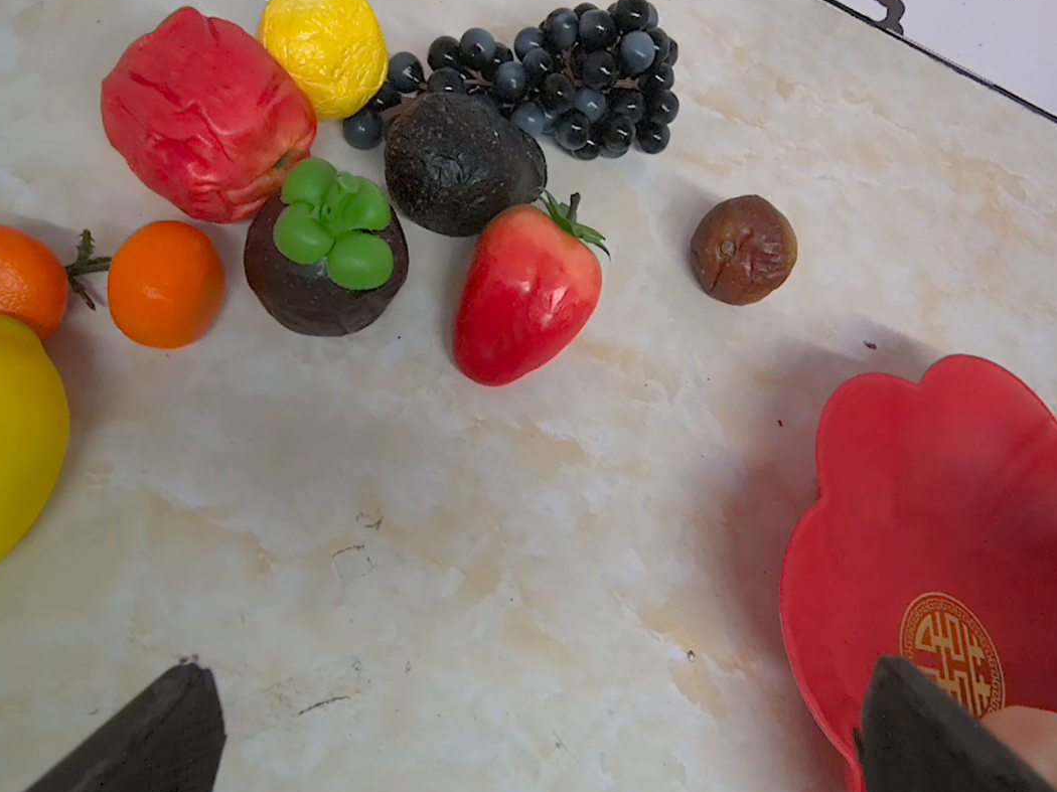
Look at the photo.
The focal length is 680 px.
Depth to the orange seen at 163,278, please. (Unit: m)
0.235 meters.

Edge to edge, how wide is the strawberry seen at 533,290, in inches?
2.2 inches.

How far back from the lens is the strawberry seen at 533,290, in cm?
27.7 centimeters.

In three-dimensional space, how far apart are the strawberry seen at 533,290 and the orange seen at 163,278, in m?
0.136 meters.

